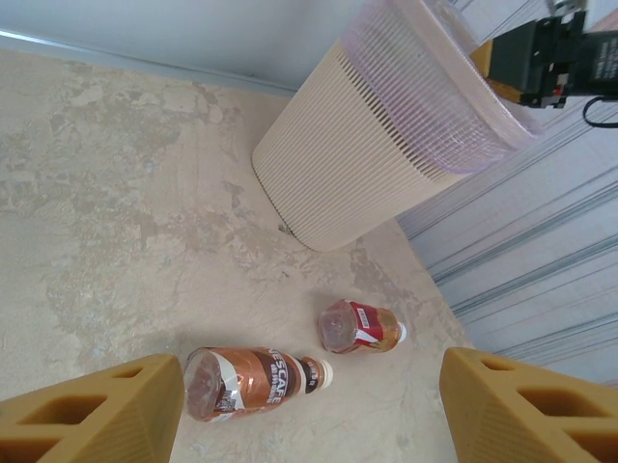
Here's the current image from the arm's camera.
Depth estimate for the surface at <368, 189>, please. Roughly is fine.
45 cm
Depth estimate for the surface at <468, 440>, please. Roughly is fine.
8 cm
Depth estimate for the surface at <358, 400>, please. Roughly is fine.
46 cm
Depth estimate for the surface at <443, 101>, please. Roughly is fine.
36 cm
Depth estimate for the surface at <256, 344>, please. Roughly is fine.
40 cm
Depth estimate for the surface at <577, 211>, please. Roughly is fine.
64 cm
